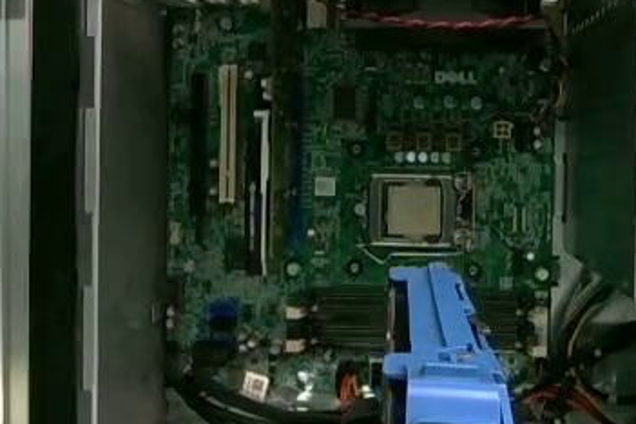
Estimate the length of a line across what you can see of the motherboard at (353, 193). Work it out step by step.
Real size ≈ 24.1 cm
Edges: (170, 191), (553, 196)
Size in the image = √((553 - 170)² + (196 - 191)²) = 383 px
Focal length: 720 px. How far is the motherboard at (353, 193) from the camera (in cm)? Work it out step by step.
Depth = focal length · real size / size in the image = 720 · 24.1 / 383 = 45.3 cm
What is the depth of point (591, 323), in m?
0.451
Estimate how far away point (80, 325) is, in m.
0.303
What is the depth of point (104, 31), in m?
0.309
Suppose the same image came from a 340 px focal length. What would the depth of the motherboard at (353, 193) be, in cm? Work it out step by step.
Depth = focal length · real size / size in the image = 340 · 24.1 / 383 = 21.4 cm
